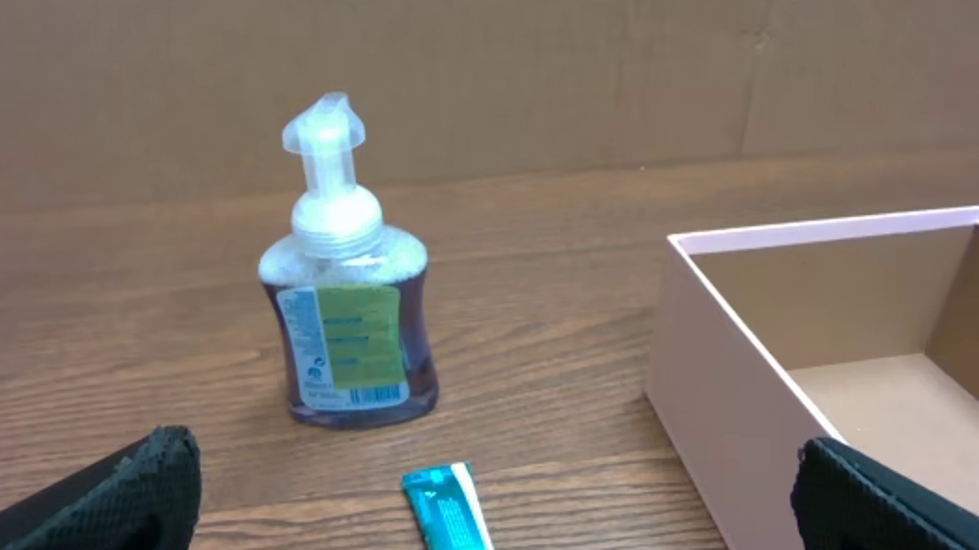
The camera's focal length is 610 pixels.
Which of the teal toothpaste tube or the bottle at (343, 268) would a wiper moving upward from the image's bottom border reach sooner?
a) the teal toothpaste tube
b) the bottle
a)
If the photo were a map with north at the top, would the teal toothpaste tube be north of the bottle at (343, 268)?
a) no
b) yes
a)
